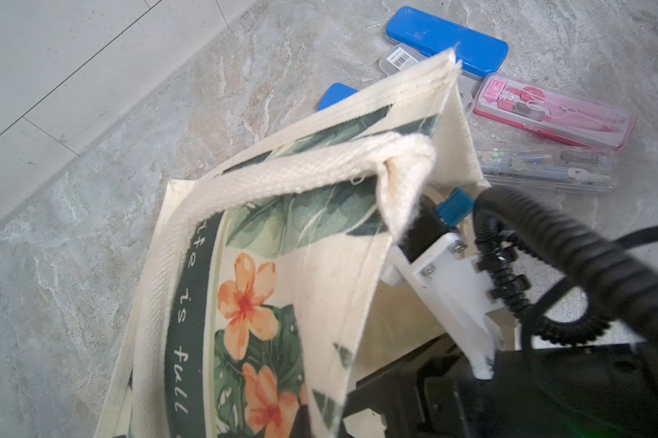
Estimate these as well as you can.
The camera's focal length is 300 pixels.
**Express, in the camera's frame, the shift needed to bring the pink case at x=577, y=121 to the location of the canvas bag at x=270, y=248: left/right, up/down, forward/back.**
Left 0.312 meters, down 0.132 meters, back 0.207 meters.

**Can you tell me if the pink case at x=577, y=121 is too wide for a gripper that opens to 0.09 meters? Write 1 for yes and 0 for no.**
0

